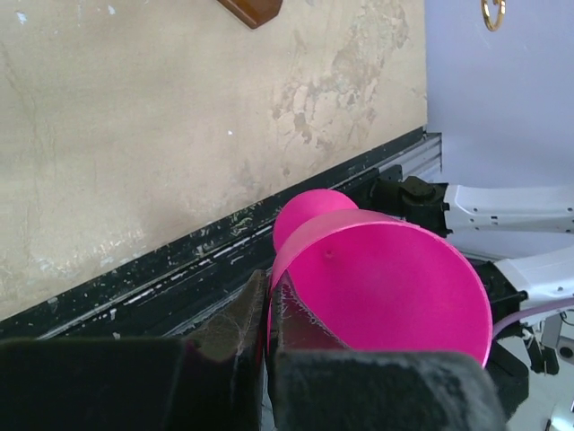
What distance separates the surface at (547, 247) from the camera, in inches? 29.0 in
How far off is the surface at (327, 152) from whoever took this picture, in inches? 21.9 in
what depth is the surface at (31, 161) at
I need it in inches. 11.4 in
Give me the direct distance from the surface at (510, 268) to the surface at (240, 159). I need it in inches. 13.4 in
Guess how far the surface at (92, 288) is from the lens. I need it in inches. 13.4 in
